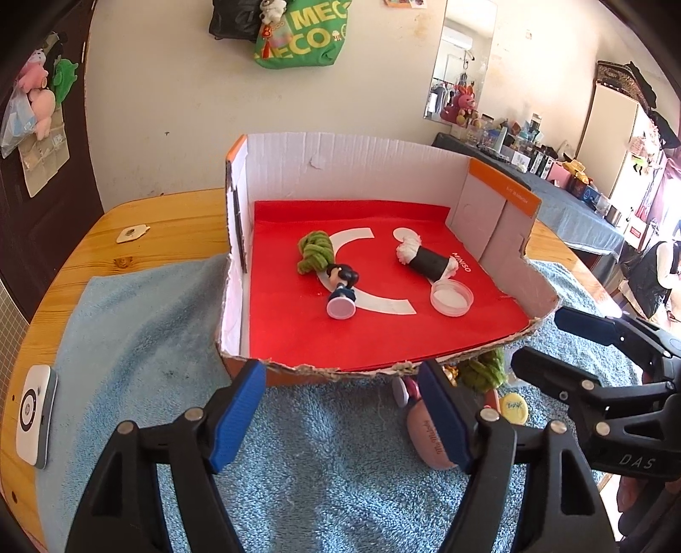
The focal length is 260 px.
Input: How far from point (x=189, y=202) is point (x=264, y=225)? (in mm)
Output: About 173mm.
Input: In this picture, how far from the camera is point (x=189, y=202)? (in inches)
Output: 13.5in or so.
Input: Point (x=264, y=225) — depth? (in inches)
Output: Approximately 11.3in.
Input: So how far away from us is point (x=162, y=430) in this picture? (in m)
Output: Roughly 0.063m.
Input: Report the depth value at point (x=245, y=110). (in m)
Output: I'd estimate 0.886m.
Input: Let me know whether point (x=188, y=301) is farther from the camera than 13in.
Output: No
